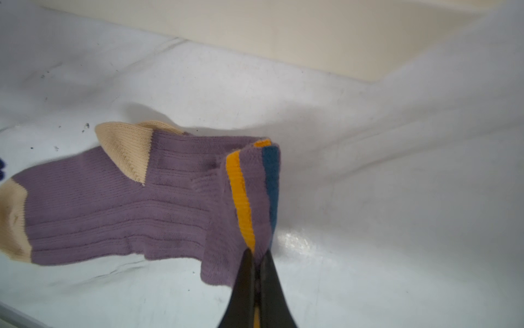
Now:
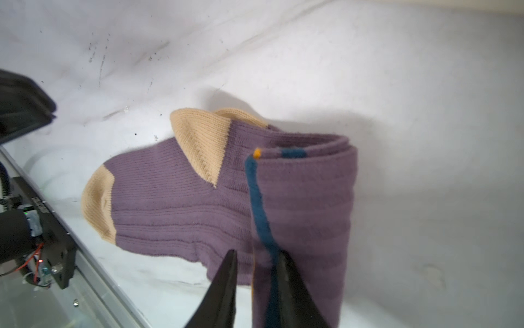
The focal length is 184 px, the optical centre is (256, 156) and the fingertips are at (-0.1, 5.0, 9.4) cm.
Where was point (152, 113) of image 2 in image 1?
[50, 126]
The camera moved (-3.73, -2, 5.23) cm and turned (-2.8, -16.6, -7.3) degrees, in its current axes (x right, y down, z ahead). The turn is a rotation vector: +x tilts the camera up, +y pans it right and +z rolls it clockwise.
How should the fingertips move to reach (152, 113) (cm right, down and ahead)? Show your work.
In image 1: (50, 126)
Lens distortion: small
Corrected for the turn = (50, 126) rotated by (2.8, 16.6, 7.3) degrees = (146, 107)
Disparity in x = 146 - 152 = -6 px, too small to triangulate
Estimated depth: about 14.6 cm
Right of the camera: about -8.3 cm
Down from the camera: about -3.2 cm
Offset = (right, down, depth) - fingertips = (-8.3, -3.2, 14.6) - (-0.1, 5.0, 9.4) = (-8.2, -8.2, 5.2) cm
Is that point where the fingertips would close? no
